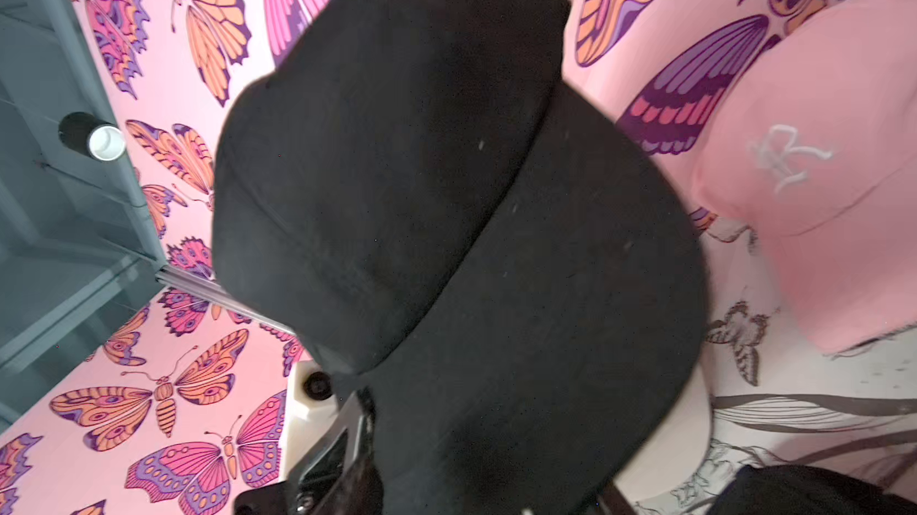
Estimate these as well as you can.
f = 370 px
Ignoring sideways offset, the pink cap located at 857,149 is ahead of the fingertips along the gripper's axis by 16.6 cm.
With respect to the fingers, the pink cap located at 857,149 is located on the right.
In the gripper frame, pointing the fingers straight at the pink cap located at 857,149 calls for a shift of 22.9 cm to the right and 4.6 cm up.
